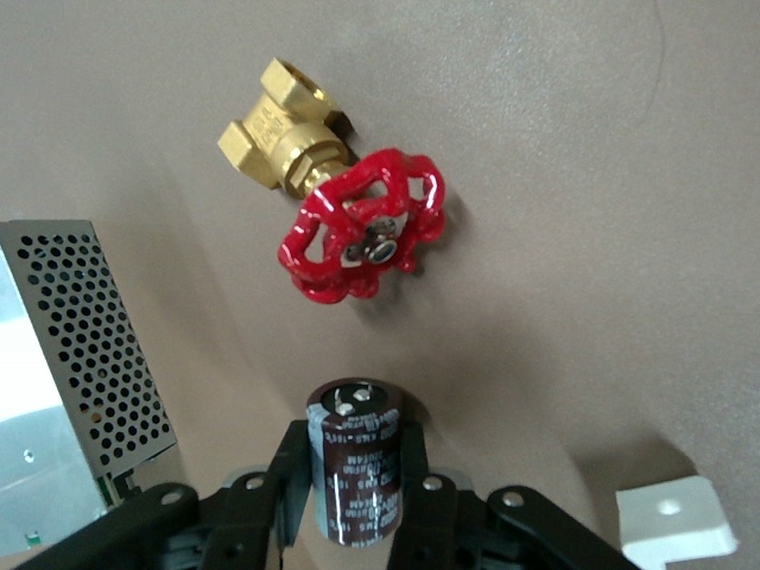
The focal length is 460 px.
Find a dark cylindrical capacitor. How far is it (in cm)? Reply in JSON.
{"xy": [354, 463], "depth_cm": 13.6}
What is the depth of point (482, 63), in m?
0.137
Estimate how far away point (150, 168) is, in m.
0.186
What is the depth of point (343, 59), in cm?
15.2
